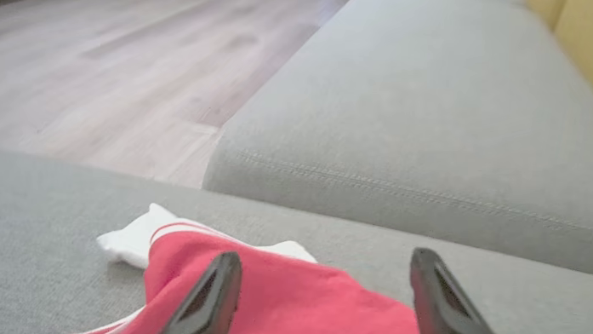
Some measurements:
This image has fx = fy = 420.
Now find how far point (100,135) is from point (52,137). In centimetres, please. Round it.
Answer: around 12 centimetres
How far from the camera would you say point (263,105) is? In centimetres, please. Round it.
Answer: around 57 centimetres
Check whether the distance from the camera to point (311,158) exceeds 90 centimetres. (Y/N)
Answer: N
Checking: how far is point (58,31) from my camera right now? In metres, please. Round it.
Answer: around 1.90 metres
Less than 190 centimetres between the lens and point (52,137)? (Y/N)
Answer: Y
